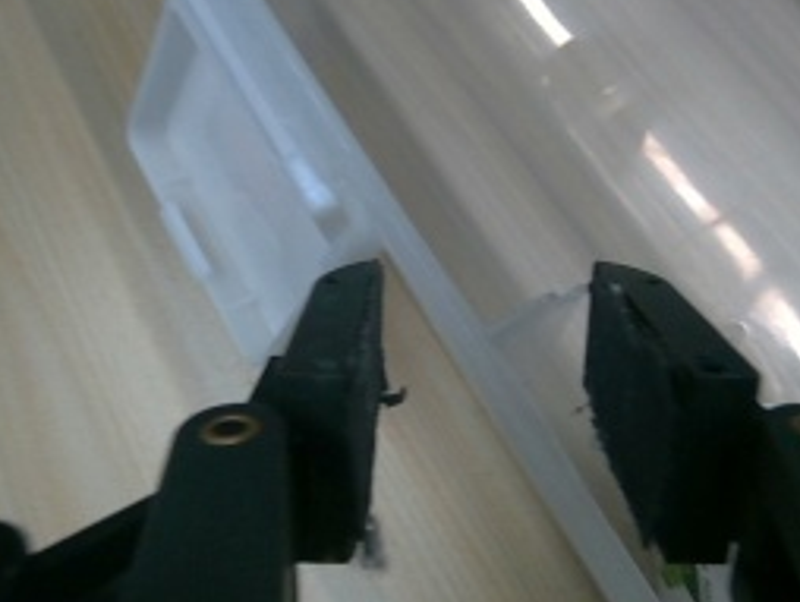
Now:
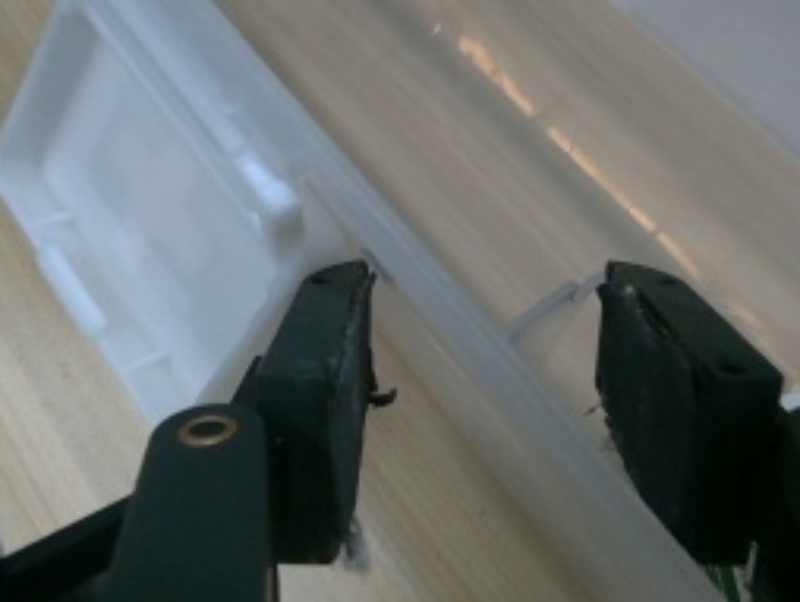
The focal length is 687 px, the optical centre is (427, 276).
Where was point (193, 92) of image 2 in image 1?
[259, 106]
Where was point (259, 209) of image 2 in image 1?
[305, 206]
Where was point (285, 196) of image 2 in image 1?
[326, 197]
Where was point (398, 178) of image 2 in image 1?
[447, 160]
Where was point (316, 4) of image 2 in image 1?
out of view
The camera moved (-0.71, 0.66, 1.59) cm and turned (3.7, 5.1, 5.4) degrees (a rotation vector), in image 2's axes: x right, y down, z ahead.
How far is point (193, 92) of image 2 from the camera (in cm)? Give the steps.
Same point in image 1: (259, 106)
Lens distortion: small
Without the rotation = (259, 106) rotated by (-3.7, -5.1, -5.4) degrees = (182, 168)
Shift in y = 168 − 92 = 76 px
Pixels from centre = 168 − 276 = -108 px
Depth = (focal length × move down − pixels from centre × move ahead) ÷ shift = (687 × 0.66 − (-108) × 1.59) ÷ 76 = (453.42 − (-171.72)) ÷ 76 = 625.14 ÷ 76 = 8.2 cm
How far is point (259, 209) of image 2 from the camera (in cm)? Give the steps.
Same point in image 1: (305, 206)
Lens distortion: small
Without the rotation = (305, 206) rotated by (-3.7, -5.1, -5.4) degrees = (237, 264)
Shift in y = 264 − 209 = 55 px
Pixels from centre = 264 − 276 = -12 px
Depth = (focal length × move down − pixels from centre × move ahead) ÷ shift = (687 × 0.66 − (-12) × 1.59) ÷ 55 = (453.42 − (-19.08)) ÷ 55 = 472.5 ÷ 55 = 8.6 cm
